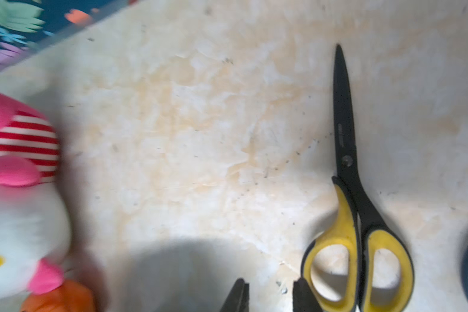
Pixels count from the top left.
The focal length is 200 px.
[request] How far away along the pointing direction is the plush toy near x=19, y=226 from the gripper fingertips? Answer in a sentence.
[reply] In the pointing direction, the distance still to close between the jaws and the plush toy near x=19, y=226 is 0.079 m.
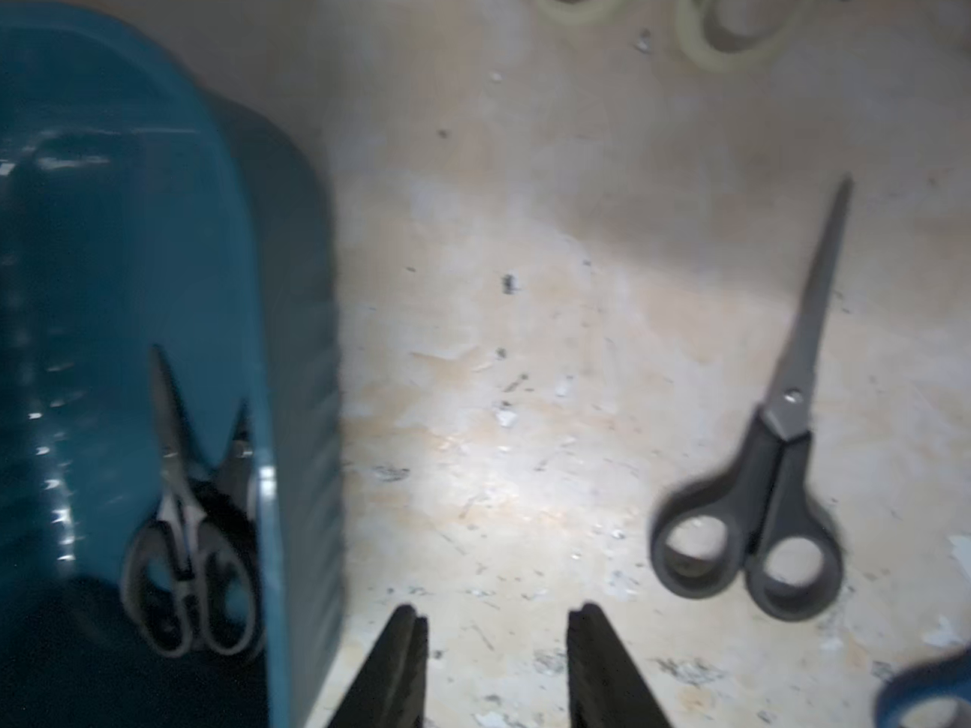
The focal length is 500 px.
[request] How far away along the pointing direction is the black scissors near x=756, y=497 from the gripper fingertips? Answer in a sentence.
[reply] In the pointing direction, the distance still to close between the jaws and the black scissors near x=756, y=497 is 0.071 m.
